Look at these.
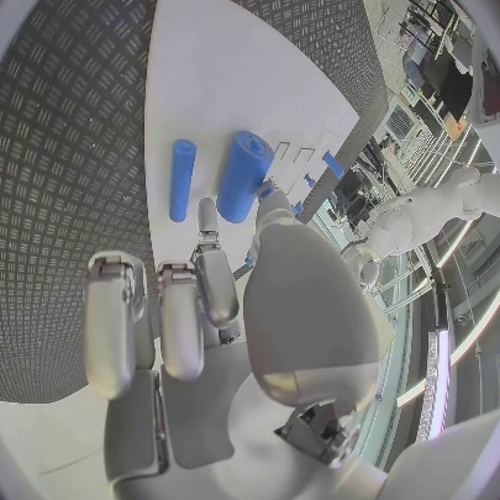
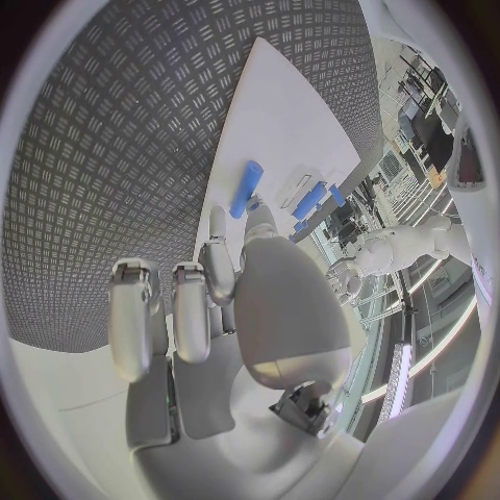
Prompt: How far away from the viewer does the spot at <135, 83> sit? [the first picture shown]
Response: About 5.2 cm.

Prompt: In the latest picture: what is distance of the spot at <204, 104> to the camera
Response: 6.2 cm.

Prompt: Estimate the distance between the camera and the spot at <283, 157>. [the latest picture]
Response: Somewhere near 13.2 cm.

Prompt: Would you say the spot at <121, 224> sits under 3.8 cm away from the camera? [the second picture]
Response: Nope

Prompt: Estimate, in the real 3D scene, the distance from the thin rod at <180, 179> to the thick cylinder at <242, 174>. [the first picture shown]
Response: About 4.6 cm, straight-line.

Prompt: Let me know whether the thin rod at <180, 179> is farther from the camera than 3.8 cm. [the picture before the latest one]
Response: Yep

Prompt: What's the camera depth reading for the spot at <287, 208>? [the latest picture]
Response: I'd say 21.5 cm.

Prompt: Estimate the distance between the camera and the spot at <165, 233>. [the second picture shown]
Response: It's 13.0 cm away.

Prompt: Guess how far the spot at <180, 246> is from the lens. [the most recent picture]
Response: Approximately 16.1 cm.

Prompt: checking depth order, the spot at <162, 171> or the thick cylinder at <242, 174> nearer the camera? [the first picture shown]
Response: The spot at <162, 171> is in front.

